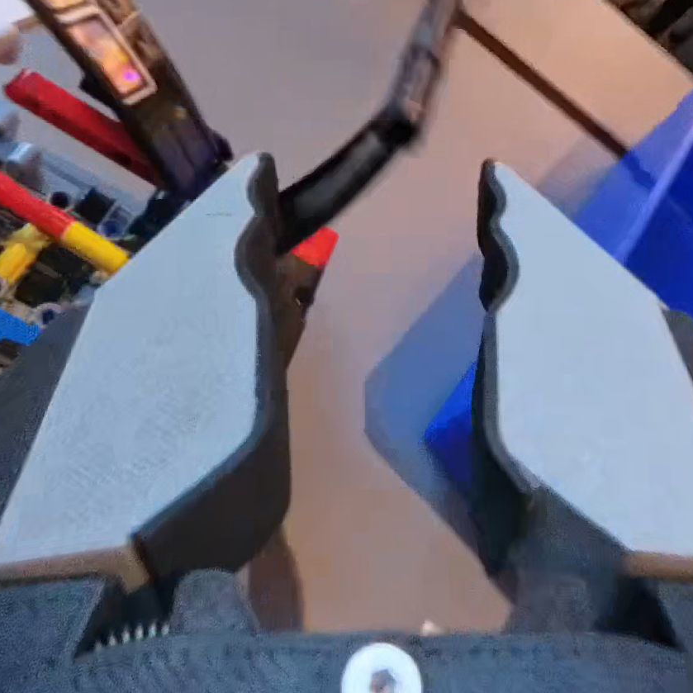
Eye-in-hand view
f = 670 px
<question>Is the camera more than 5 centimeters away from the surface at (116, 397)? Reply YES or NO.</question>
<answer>YES</answer>
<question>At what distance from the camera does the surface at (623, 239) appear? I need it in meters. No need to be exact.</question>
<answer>About 0.19 meters</answer>
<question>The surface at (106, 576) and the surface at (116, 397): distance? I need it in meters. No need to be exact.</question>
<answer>About 0.02 meters</answer>
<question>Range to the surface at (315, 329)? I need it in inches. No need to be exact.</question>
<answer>About 10 inches</answer>
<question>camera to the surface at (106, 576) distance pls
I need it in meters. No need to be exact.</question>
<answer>About 0.07 meters</answer>
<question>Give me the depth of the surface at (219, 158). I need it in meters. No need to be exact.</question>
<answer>About 0.18 meters</answer>
